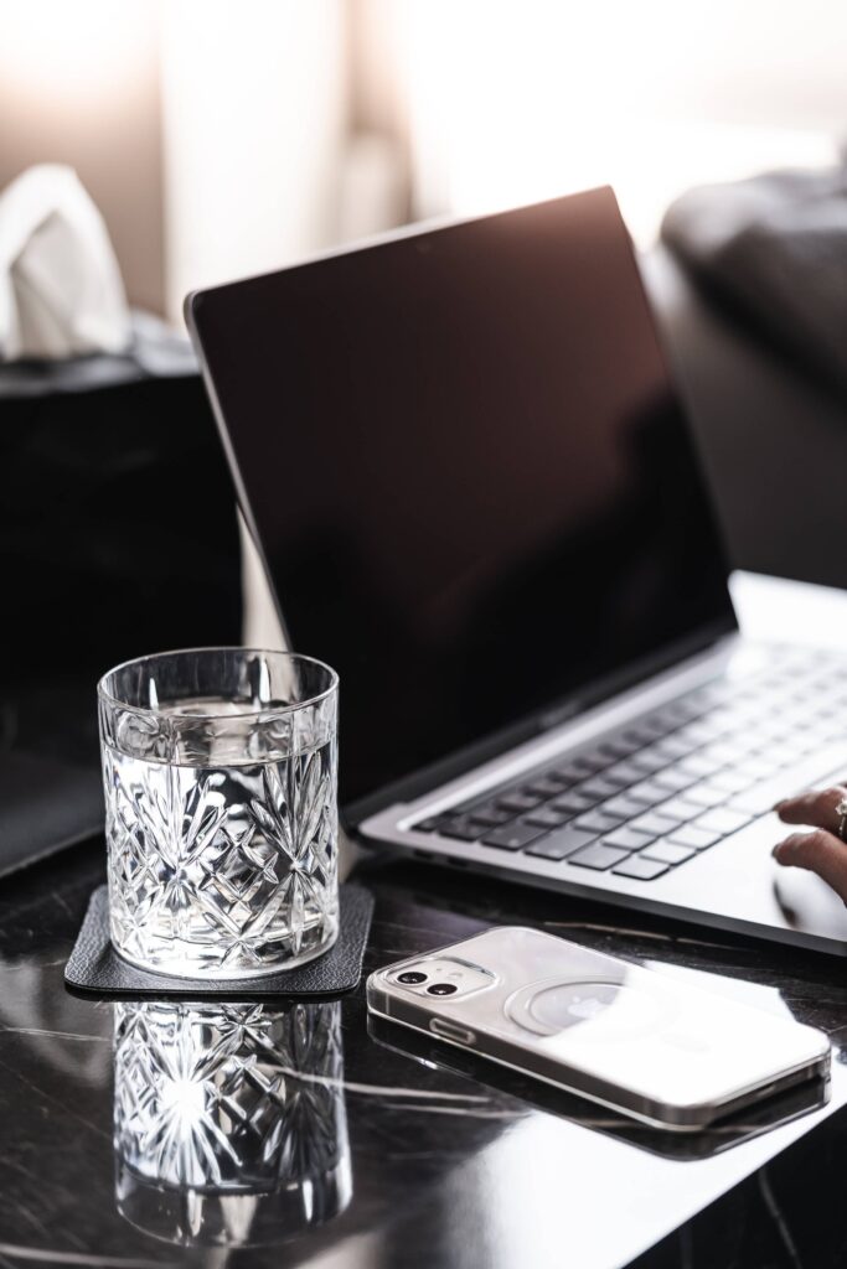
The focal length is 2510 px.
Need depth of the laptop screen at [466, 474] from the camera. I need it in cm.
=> 99.1 cm
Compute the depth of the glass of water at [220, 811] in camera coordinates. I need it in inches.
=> 30.2 in
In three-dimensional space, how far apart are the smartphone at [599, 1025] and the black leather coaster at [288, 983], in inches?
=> 4.1 in
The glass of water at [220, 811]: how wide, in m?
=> 0.071 m
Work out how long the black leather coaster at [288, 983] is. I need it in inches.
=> 3.7 in
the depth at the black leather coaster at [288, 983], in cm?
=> 77.3 cm
